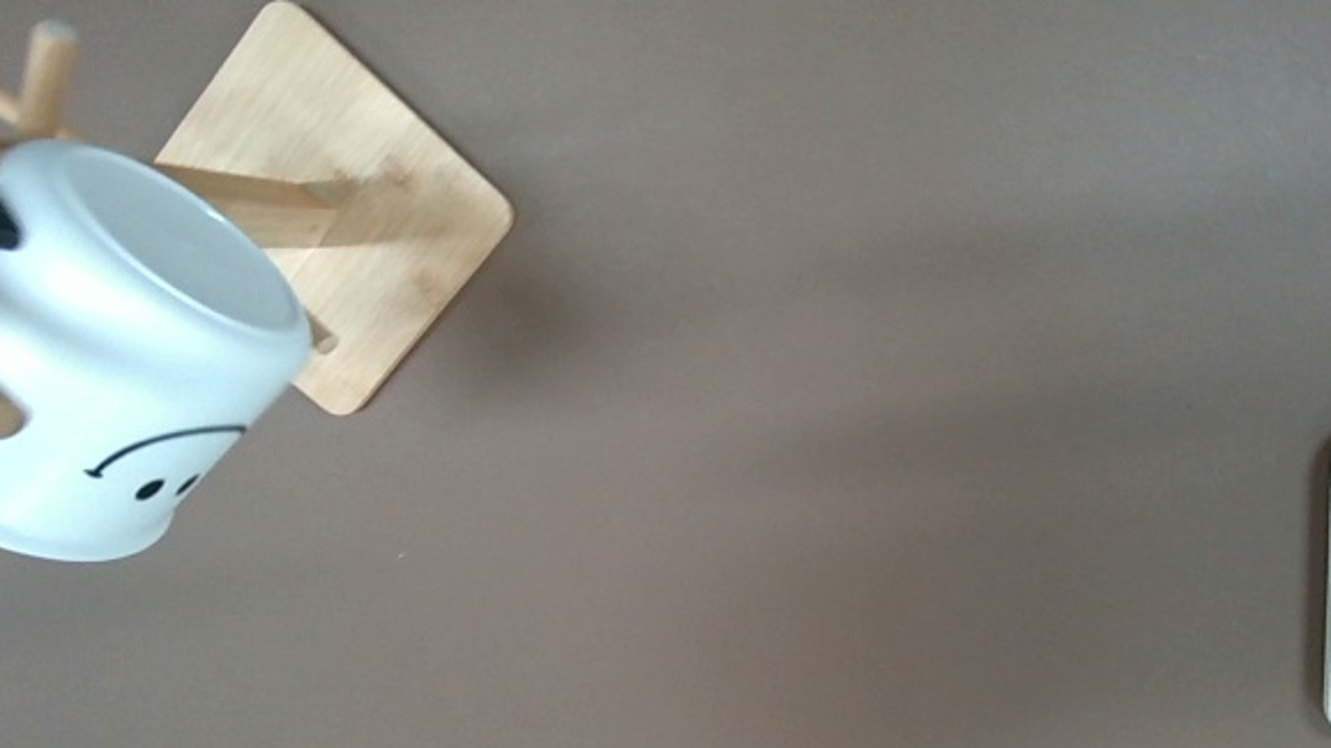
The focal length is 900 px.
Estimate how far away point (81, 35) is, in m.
0.467
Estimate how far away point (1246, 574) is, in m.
0.554
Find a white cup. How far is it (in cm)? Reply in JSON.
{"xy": [148, 330], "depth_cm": 22.2}
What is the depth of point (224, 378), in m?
0.240
